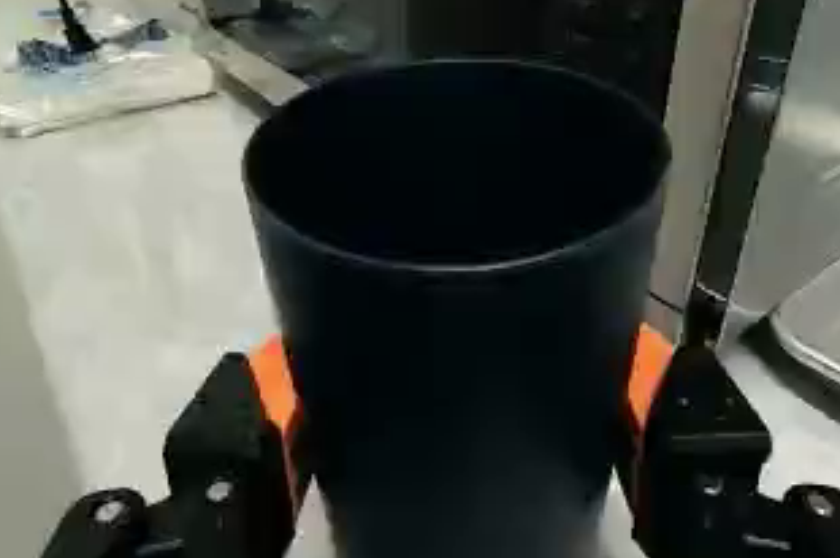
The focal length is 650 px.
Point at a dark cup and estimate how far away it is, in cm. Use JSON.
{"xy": [453, 209], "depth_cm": 16.7}
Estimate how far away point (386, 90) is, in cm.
15.1
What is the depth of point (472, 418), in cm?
10.2
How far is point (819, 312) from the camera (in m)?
0.308
